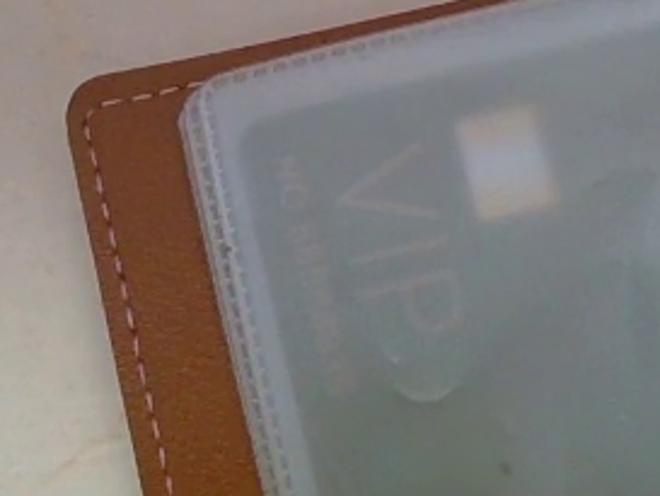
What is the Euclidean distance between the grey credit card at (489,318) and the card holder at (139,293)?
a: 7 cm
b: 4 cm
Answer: b: 4 cm
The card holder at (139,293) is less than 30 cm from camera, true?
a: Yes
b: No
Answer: a: Yes
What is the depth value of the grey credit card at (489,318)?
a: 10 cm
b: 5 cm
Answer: a: 10 cm
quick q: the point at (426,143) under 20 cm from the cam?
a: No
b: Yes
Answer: b: Yes
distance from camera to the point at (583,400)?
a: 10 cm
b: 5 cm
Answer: a: 10 cm
